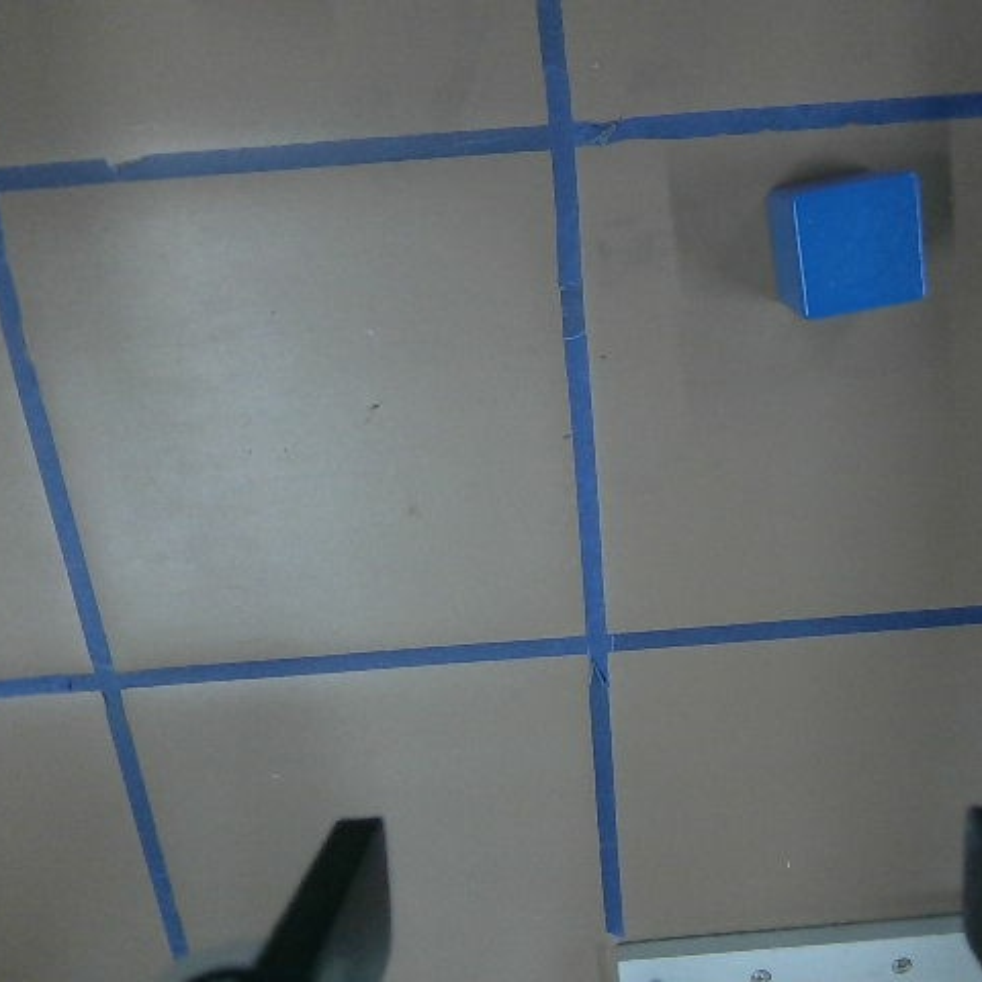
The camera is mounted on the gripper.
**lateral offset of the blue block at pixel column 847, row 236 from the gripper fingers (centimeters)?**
Right 8.1 centimeters

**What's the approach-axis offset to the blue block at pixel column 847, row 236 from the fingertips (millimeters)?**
Roughly 220 millimeters

